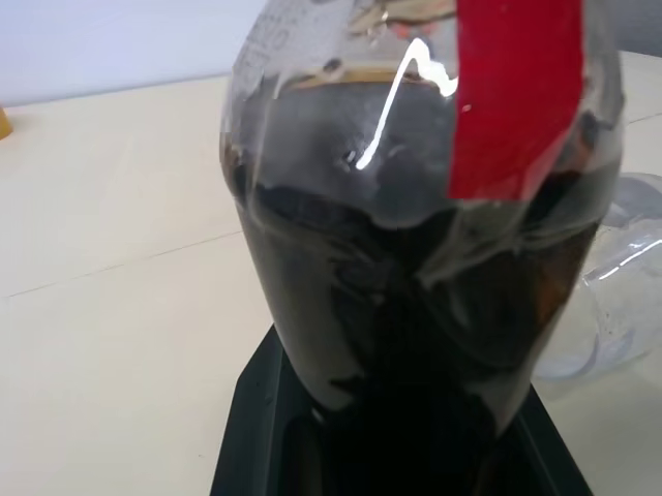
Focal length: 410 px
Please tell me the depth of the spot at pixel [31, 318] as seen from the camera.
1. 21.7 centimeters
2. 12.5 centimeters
1
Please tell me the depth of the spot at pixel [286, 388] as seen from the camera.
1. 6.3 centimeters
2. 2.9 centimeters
1
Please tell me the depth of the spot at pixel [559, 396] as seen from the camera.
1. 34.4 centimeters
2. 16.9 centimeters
2
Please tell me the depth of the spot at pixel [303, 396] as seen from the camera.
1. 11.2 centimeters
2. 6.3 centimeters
2
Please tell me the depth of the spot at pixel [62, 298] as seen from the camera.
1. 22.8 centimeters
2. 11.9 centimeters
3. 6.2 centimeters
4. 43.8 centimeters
1
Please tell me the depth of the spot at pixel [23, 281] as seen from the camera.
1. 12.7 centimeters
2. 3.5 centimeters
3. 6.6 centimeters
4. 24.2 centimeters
4
